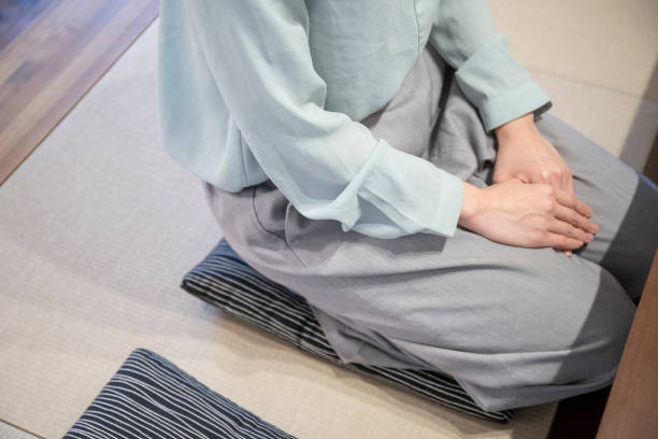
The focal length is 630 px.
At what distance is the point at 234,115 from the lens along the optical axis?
747mm

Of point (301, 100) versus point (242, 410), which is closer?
point (301, 100)

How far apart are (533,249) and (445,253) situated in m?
0.14

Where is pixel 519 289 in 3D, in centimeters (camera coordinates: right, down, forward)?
(27, 10, 89)

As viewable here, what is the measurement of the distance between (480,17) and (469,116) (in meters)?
0.16

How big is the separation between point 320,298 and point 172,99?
1.20ft

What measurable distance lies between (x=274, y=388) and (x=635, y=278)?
2.09ft

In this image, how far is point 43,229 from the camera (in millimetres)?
1363

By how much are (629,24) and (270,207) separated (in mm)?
1153

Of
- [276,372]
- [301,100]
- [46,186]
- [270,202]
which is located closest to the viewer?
[301,100]

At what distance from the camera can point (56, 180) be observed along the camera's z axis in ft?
4.70

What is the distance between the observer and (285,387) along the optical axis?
1.12 metres

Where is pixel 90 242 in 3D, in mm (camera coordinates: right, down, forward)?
(-506, 49, 1343)

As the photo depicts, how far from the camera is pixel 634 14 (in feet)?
5.16

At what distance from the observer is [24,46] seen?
1.68 m

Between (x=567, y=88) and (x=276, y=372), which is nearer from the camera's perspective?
(x=276, y=372)

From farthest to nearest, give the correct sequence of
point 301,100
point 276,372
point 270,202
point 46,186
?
point 46,186
point 276,372
point 270,202
point 301,100

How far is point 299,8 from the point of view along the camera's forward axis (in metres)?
0.68

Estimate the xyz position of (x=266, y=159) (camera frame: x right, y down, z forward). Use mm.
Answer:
(-78, -74, 780)

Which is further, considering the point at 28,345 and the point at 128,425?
the point at 28,345

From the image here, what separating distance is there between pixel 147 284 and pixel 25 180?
1.37ft

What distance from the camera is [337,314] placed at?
1011 millimetres

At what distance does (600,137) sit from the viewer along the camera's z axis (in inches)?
55.2
